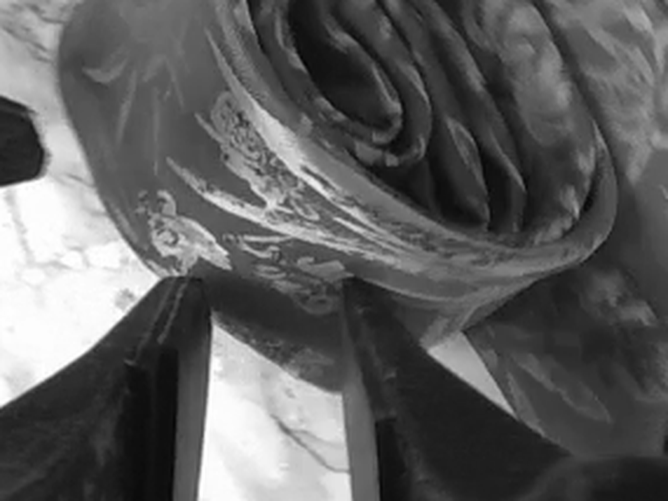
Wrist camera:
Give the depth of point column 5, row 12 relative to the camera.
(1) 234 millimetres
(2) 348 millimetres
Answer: (1) 234 millimetres
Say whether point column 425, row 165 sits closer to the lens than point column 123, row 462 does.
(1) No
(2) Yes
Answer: (1) No
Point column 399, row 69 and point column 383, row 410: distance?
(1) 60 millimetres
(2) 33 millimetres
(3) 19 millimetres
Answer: (1) 60 millimetres
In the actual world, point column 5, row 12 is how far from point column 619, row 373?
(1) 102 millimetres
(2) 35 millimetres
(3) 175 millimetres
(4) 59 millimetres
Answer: (3) 175 millimetres
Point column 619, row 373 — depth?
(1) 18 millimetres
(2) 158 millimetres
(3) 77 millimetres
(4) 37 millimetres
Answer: (2) 158 millimetres
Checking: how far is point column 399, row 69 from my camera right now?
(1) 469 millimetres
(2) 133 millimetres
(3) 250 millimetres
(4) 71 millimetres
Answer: (2) 133 millimetres
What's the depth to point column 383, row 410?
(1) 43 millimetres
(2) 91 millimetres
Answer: (2) 91 millimetres
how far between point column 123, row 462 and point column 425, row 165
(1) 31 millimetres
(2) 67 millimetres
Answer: (2) 67 millimetres
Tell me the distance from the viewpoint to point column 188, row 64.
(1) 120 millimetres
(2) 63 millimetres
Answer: (1) 120 millimetres
